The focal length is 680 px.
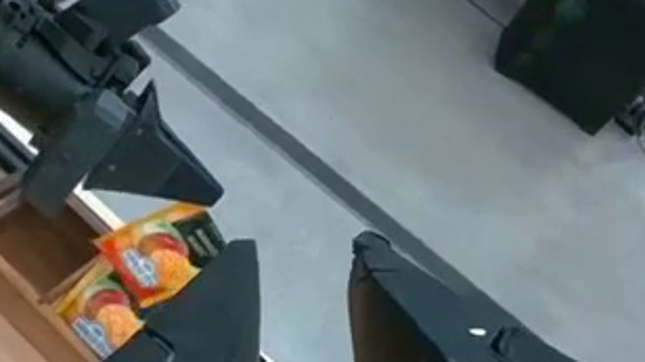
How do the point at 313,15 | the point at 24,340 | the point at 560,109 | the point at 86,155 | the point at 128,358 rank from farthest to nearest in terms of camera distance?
the point at 560,109 > the point at 313,15 > the point at 24,340 > the point at 86,155 > the point at 128,358

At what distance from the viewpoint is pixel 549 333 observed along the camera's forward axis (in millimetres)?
1872

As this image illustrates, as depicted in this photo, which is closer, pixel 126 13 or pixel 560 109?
pixel 126 13

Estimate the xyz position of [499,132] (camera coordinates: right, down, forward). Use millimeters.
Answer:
(594, -166, 2388)

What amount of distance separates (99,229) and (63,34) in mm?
186

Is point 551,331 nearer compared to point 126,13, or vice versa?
point 126,13

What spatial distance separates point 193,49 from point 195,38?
51 millimetres

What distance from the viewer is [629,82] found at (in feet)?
8.05

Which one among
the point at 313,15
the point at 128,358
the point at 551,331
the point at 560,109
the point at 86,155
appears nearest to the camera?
the point at 128,358

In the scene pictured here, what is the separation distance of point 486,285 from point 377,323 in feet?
6.14

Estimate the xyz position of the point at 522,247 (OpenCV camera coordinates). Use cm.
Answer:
(57.5, 19.3, 205.9)

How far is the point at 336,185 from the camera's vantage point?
191.2 centimetres

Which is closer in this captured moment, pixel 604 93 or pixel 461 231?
pixel 461 231

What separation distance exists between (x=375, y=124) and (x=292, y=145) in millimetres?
340

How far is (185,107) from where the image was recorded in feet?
6.11

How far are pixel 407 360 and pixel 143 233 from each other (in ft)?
1.13

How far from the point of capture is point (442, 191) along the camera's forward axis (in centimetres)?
207.9

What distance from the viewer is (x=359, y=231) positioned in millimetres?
1834

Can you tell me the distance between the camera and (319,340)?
61.39 inches

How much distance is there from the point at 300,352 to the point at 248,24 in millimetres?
1160

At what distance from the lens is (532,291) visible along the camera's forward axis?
1948 mm

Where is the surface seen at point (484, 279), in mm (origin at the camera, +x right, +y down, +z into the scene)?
(433, 265, 1909)

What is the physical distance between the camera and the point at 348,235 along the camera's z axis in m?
1.81
